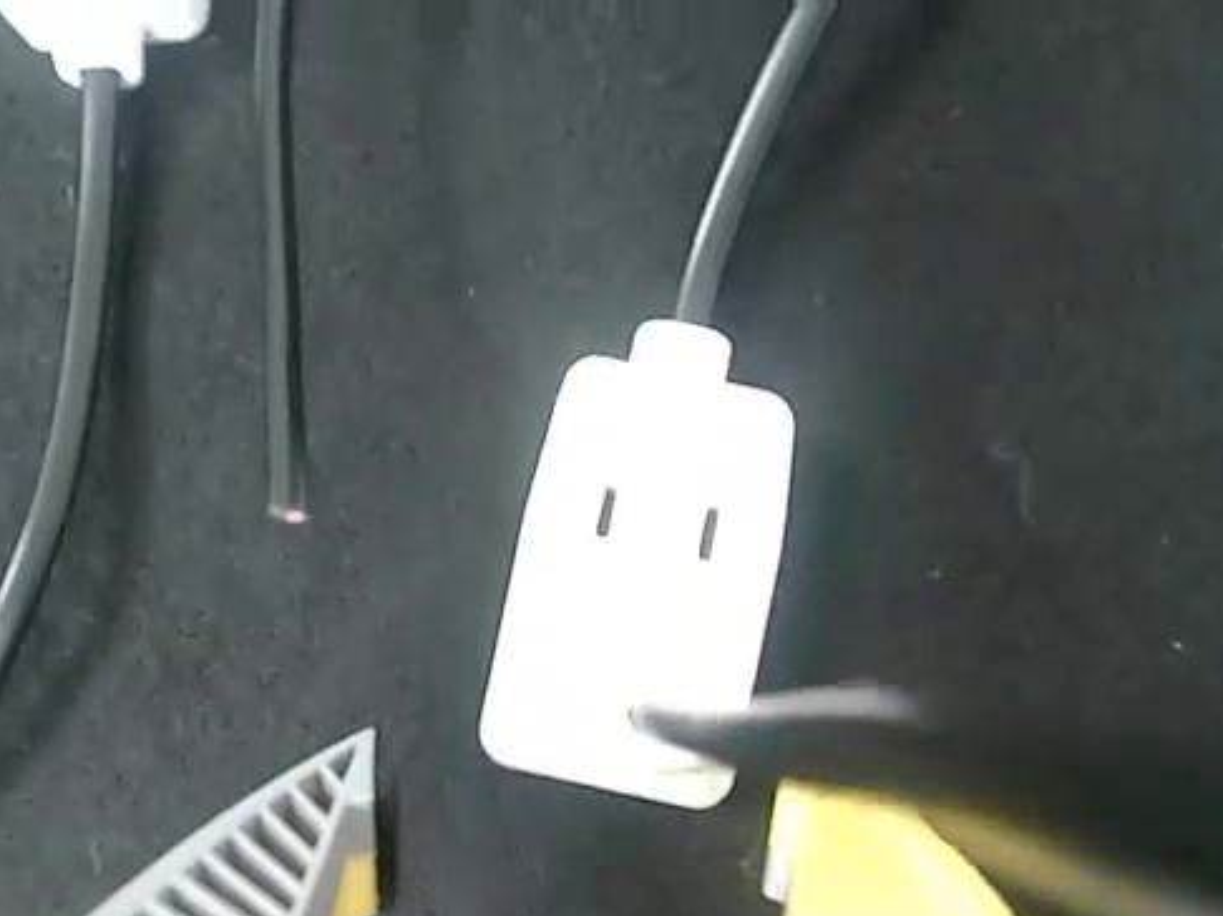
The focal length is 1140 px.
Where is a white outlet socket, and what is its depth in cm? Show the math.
Position in the image: (640, 567)
Edges: (599, 788), (696, 327)
Size in pixels = sqrt((696 - 599)^2 + (788 - 327)^2) = 471 px
Physical size: about 5.4 cm
Distance from the camera = focal length * physical size / size in pixels = 1140 * 5.4 / 471 = 13.1 cm
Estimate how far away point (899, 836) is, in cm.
9.7
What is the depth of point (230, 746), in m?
0.153
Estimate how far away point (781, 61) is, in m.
0.150
